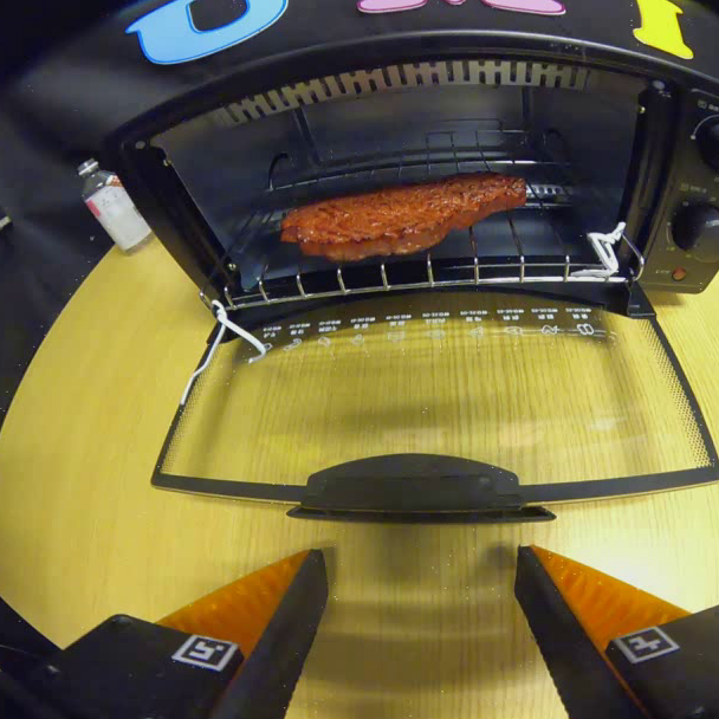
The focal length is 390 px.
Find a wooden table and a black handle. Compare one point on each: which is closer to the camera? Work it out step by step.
Wooden table: pixel (95, 481), depth ≈ 23.9 cm
Black handle: pixel (420, 490), depth ≈ 18.0 cm
Depths: 18.0 < 23.9
Closer: black handle
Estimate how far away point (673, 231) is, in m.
0.153
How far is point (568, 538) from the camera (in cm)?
16.3
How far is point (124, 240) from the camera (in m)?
0.397
